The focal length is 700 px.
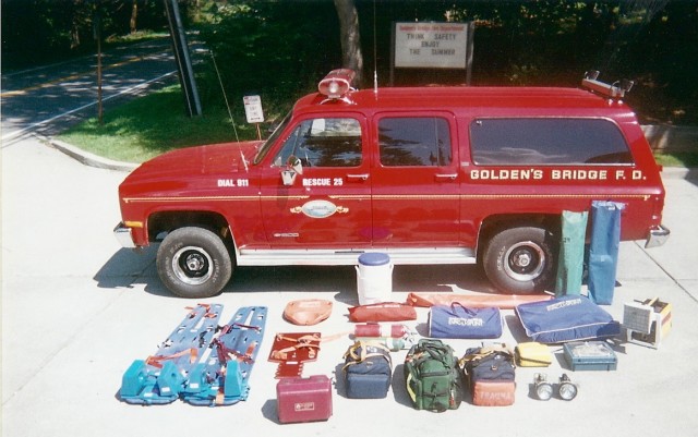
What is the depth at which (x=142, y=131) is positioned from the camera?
16125mm

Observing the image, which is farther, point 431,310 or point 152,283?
point 152,283

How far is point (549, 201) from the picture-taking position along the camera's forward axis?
7.54m

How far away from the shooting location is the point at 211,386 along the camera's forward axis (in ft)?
19.7

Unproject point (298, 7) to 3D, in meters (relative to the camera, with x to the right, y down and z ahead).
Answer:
(-1.29, -5.39, 17.81)

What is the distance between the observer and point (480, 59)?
17875mm

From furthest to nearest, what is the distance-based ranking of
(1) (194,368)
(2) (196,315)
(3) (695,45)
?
(3) (695,45) → (2) (196,315) → (1) (194,368)

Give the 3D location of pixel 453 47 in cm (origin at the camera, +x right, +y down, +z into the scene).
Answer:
(202, -332, 1355)

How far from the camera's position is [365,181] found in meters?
7.55

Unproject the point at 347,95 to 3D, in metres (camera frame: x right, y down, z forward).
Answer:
(-0.02, -1.39, 7.87)

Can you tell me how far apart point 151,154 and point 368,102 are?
7.66 meters

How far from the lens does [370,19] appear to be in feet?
57.8

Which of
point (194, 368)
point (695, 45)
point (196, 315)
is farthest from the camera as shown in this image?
point (695, 45)

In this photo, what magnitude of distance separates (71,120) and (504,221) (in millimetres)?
14358

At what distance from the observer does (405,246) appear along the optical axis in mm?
7789

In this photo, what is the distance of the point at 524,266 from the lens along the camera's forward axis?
7867mm

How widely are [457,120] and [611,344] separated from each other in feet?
9.06

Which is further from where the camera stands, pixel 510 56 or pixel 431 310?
pixel 510 56

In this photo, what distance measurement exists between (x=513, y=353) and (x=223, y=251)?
3.38 m

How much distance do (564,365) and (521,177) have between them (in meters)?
2.10

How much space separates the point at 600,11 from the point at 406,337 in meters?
13.3

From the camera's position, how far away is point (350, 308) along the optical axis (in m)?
7.48

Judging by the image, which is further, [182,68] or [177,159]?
[182,68]
